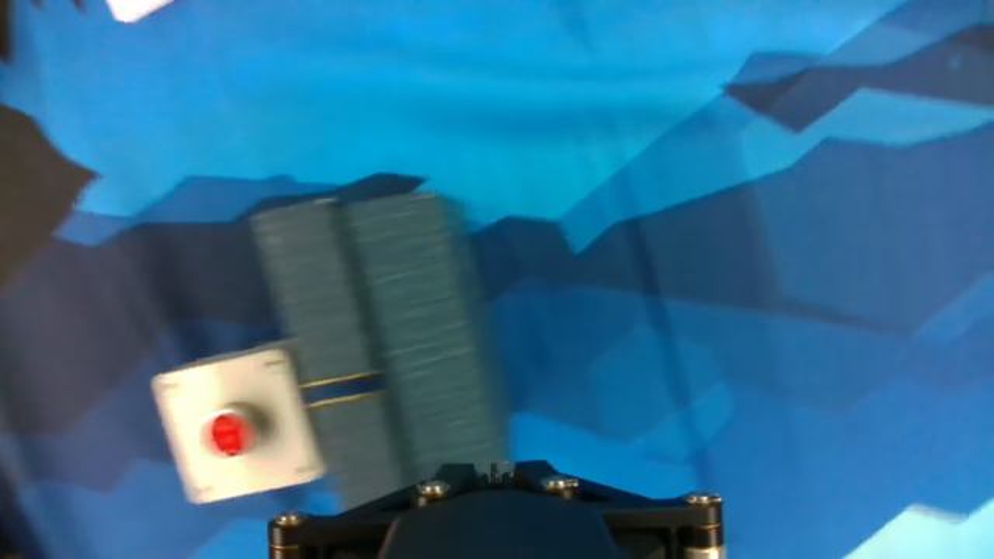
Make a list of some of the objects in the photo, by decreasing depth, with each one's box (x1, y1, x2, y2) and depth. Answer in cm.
1. white box with red button: [152, 348, 325, 503], 36.0 cm
2. gray rectangular box: [348, 194, 508, 477], 28.4 cm
3. gray rectangular box: [253, 202, 410, 508], 28.0 cm

